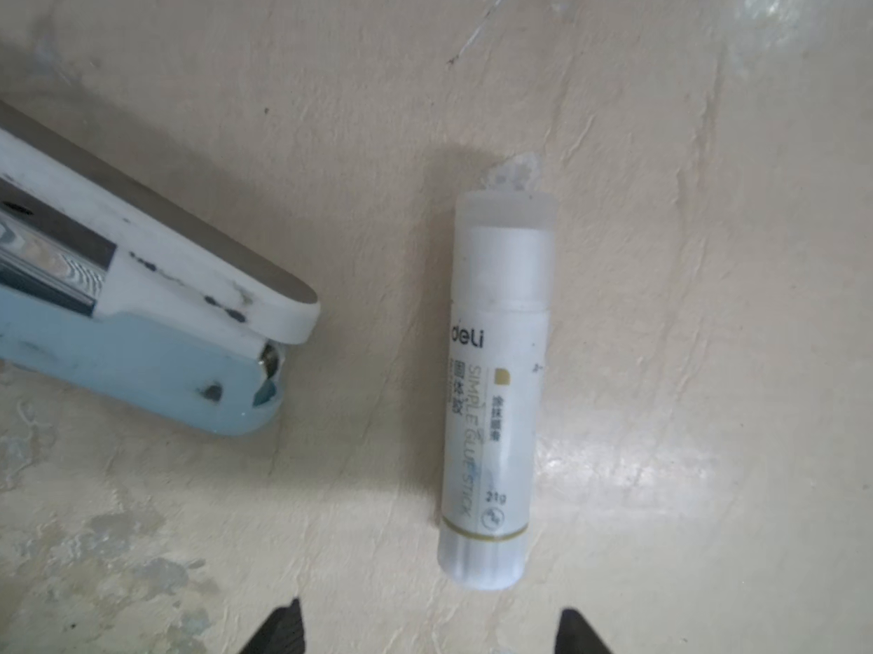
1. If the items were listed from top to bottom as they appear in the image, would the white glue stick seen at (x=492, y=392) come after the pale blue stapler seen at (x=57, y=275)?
yes
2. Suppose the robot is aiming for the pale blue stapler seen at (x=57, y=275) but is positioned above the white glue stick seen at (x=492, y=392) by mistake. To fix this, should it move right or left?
left
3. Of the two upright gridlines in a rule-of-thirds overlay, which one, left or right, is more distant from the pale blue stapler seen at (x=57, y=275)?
right
